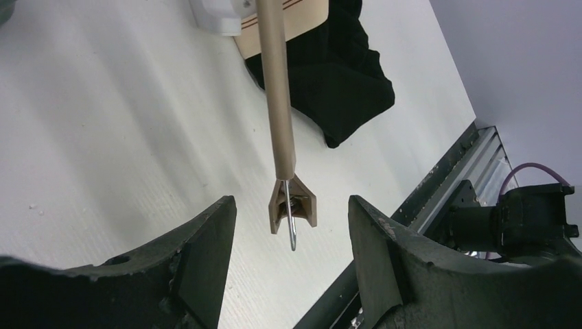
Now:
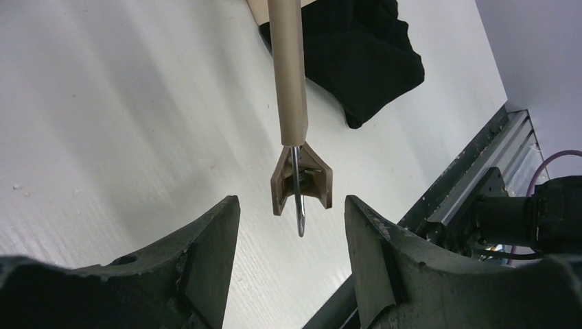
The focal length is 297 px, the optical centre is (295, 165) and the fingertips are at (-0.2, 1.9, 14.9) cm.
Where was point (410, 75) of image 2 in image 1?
[382, 99]
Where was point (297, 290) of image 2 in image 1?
[284, 297]
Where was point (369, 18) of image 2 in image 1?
[342, 50]
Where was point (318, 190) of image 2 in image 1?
[306, 213]
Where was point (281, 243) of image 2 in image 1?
[269, 255]
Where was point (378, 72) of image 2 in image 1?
[352, 98]
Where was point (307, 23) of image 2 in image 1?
[287, 57]
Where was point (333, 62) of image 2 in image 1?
[311, 91]
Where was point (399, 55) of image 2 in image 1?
[371, 82]
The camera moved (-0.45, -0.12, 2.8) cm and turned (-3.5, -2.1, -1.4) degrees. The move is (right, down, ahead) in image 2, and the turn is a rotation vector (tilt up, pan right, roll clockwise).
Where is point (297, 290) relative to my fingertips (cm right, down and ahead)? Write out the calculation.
Same point in image 1: (284, 297)
Lens distortion: small
Corrected for the turn = (284, 297) rotated by (3.5, 2.1, 1.4) degrees = (292, 276)
Shift in y = 276 - 290 = -14 px
Pixels from centre = 276 - 165 = 111 px
Depth = (focal length × move down - pixels from centre × move ahead) / shift = (297 × (-0.12) - 111 × 2.8) / (-14) = (-35.64 - 310.8) / (-14) = -346.44 / (-14) = 24.7 cm
Right of the camera = (x - centre x) × depth / focal length = (297 - 295) × 24.7 / 297 = 0.2 cm
Down from the camera = (y - centre y) × depth / focal length = (290 - 165) × 24.7 / 297 = 10.4 cm
Offset = (right, down, depth) - fingertips = (0.2, 10.4, 24.7) - (-0.2, 1.9, 14.9) = (0.4, 8.5, 9.8) cm
Between the fingers? no
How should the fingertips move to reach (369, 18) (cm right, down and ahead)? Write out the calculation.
Same point in image 1: (342, 50)
Lens distortion: small, but the shift is too small to rely on once the turn is undone
Depth ≈ 29.0 cm
Right of the camera ≈ 7.3 cm
Down from the camera ≈ -14.5 cm
Offset = (right, down, depth) - fingertips = (7.3, -14.5, 29.0) - (-0.2, 1.9, 14.9) = (7.5, -16.4, 14.1) cm
Between the fingers? no
